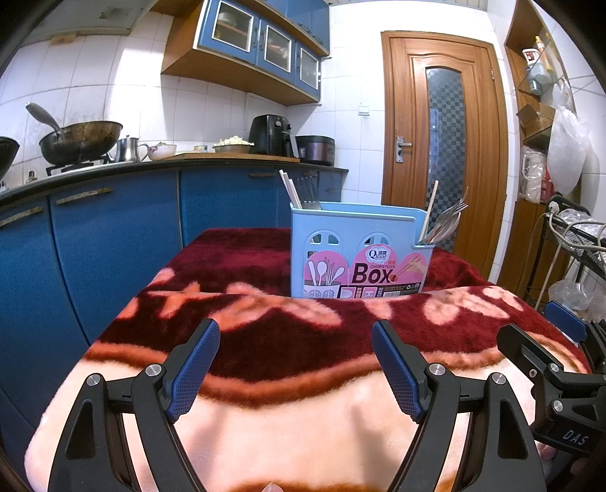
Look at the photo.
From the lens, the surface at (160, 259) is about 23 inches away.
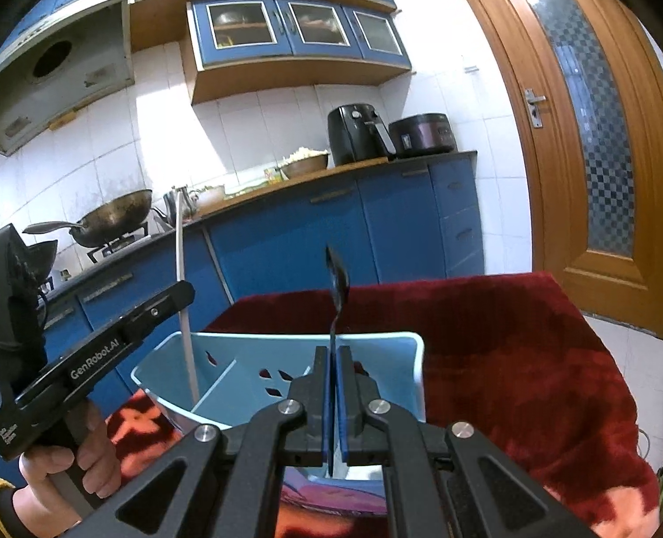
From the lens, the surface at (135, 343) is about 4 inches away.
